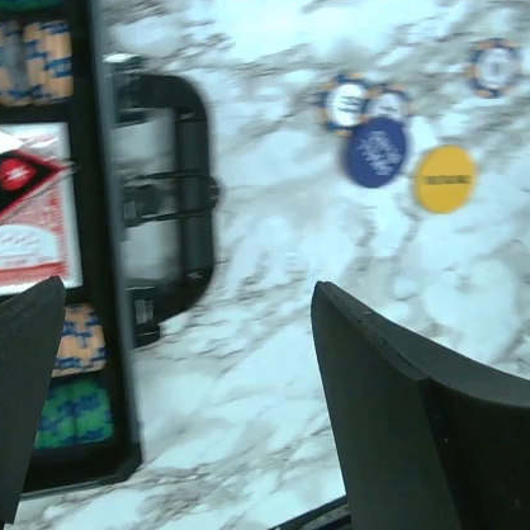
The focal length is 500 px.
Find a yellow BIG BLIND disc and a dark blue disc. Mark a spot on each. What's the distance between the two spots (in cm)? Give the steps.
Yellow BIG BLIND disc: pixel (446, 174), depth: about 34.7 cm
Dark blue disc: pixel (375, 150), depth: about 32.5 cm
Difference across the image: about 5.9 cm
Depth difference = 34.7 - 32.5 = 2.2 cm
Straight-line distance = sqrt(difference across the image^2 + depth difference^2) = sqrt(5.9^2 + 2.2^2) = 6.3 cm
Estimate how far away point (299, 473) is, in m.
0.38
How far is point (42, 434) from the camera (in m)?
0.27
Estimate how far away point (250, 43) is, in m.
0.30
